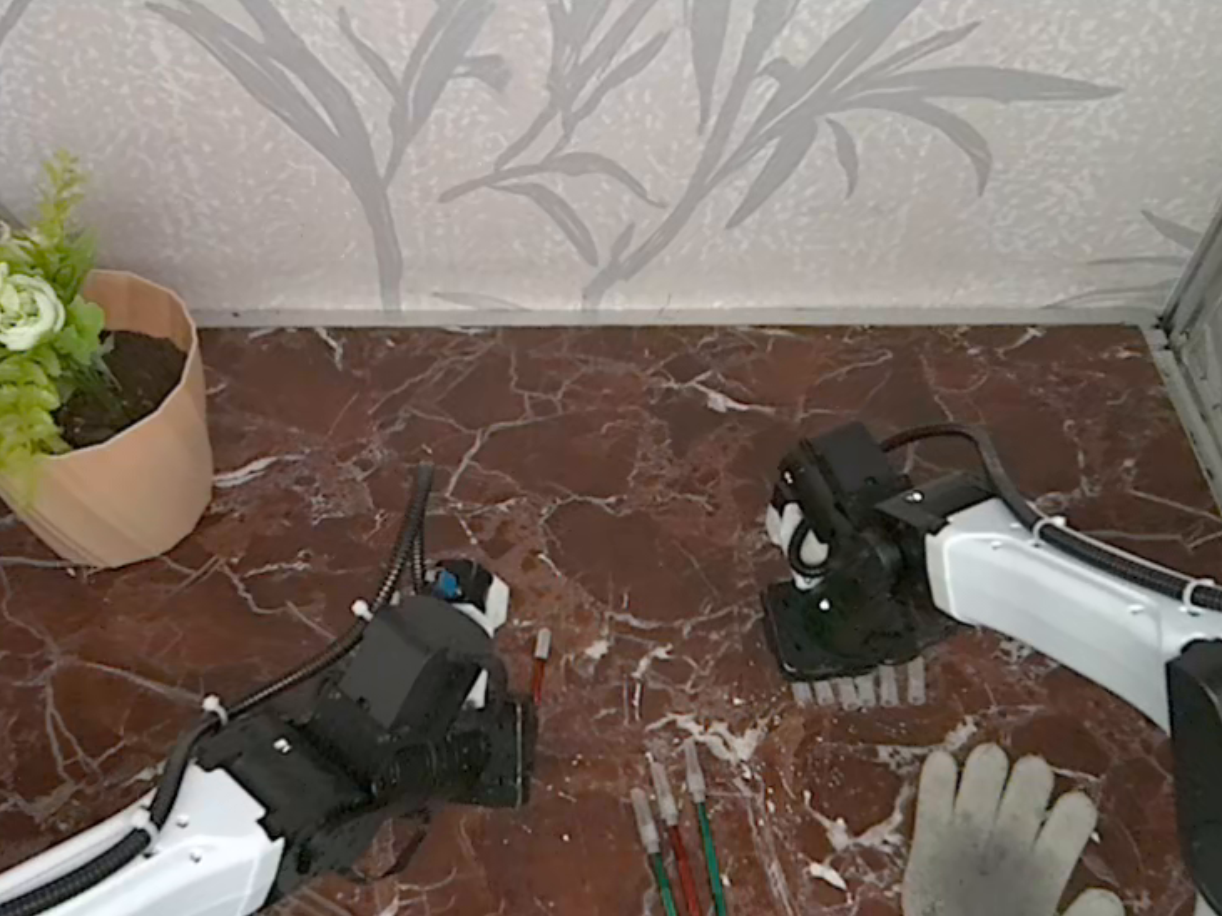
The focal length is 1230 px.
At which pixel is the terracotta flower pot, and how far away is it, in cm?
(134, 473), 91.6 cm
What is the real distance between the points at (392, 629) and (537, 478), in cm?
48.5
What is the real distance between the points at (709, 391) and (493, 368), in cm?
21.0
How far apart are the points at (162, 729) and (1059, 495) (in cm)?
78.8
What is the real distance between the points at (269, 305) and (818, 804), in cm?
72.2
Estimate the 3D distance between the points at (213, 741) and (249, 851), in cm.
6.6
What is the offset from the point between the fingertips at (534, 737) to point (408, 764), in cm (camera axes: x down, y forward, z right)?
-2.6, -16.3, -6.8
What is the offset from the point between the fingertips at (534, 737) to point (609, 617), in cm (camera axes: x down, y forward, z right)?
-5.4, 18.2, 6.1
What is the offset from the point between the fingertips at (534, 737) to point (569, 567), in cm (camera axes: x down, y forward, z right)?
-9.2, 21.4, 2.9
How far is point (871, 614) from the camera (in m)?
0.78
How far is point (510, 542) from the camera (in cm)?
106.6
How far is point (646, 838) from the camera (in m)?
0.89
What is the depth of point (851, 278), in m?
1.24
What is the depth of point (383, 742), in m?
0.63
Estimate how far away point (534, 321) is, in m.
1.25
